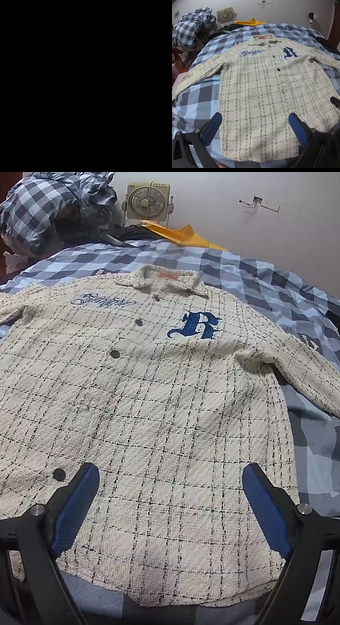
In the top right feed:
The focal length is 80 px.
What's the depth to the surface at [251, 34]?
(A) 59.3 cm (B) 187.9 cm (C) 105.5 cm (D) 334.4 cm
A

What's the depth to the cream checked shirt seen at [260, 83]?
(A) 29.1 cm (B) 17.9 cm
A

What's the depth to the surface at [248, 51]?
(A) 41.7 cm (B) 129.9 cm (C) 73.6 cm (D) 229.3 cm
A

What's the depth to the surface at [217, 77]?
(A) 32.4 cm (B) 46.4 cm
A

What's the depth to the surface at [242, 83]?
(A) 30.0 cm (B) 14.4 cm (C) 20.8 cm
A

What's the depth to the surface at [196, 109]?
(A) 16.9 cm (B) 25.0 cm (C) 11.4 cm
B

